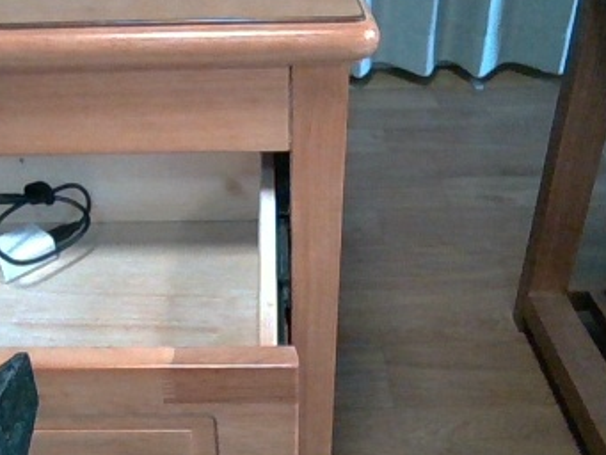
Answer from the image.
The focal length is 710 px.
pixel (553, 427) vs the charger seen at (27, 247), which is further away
Pixel (553, 427).

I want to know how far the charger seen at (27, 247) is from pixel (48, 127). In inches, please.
Approximately 5.1 inches.

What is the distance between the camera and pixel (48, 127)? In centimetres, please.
Approximately 45.6 centimetres.

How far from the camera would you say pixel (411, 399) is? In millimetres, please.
Approximately 829 millimetres.

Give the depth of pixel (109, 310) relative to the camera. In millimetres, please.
Approximately 499 millimetres.

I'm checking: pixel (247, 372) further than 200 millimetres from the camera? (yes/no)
Yes.

